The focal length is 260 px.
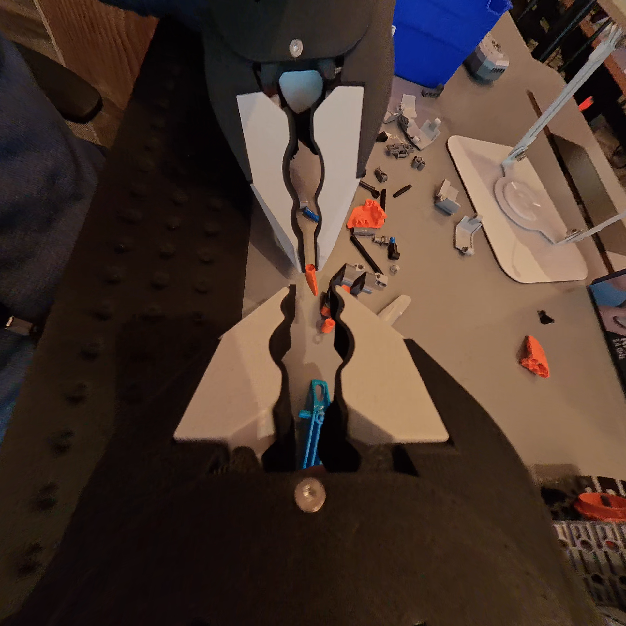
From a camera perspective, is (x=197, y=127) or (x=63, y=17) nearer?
(x=197, y=127)

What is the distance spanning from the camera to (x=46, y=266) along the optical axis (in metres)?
0.171

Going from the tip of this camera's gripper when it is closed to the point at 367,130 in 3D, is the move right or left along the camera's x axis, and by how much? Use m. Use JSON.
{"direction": "right", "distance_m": 0.028}

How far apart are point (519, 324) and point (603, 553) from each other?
18.9 centimetres

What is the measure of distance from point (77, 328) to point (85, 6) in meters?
0.666

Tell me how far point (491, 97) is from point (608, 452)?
1.792ft

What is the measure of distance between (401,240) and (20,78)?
303 mm

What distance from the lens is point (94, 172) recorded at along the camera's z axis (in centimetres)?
21.7

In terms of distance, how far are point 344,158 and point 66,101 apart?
46.7cm

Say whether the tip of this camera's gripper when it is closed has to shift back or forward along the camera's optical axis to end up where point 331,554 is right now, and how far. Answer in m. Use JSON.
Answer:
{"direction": "back", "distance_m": 0.110}

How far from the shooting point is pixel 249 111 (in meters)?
0.137

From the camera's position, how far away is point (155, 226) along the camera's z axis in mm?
171

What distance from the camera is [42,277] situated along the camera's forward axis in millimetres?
169

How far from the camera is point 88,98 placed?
37.5cm

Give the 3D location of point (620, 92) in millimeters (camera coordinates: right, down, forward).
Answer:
(1791, -1282, 1529)

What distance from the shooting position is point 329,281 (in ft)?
0.692

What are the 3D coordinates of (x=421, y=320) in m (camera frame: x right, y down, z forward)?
(0.099, 0.007, 0.240)

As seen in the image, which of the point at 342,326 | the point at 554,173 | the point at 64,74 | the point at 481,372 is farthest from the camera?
the point at 554,173

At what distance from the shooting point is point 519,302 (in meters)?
0.292

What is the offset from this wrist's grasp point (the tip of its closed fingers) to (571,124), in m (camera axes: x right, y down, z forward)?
(0.521, -0.366, 0.378)

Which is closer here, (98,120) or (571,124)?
(571,124)

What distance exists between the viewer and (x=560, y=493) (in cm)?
21.4

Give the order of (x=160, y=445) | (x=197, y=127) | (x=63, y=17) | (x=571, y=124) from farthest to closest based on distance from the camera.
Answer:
(x=571, y=124) > (x=63, y=17) > (x=197, y=127) > (x=160, y=445)

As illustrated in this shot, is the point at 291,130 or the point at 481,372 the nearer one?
the point at 291,130

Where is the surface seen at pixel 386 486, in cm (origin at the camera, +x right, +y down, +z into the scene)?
(1.4, 3.3, 5.1)

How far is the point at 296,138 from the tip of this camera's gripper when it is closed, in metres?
0.088

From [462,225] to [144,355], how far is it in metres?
0.327
